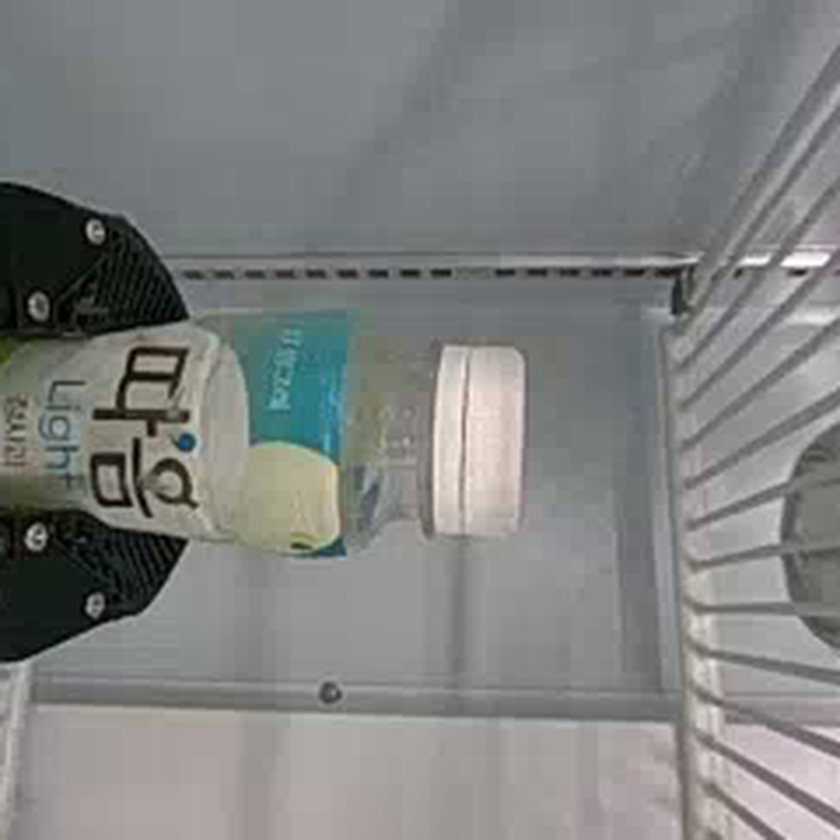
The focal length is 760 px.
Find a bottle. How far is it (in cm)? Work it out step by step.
Location: (264, 428)
Endpoints: (159, 327), (159, 530)
Apparent size = 530 - 327 = 203 px
True size ≈ 4.0 cm
Depth = focal length × true size / apparent size = 760 × 4.0 / 203 = 15.0 cm
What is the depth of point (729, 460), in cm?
26.2
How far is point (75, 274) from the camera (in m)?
0.144
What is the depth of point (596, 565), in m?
0.344
